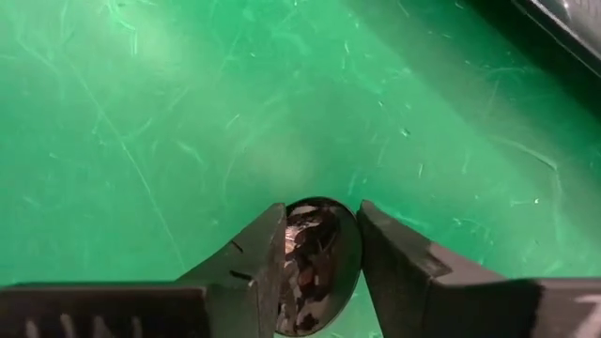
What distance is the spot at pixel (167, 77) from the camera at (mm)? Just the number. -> 142
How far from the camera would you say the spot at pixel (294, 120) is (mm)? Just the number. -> 131
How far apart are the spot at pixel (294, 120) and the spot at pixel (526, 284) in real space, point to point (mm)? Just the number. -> 105
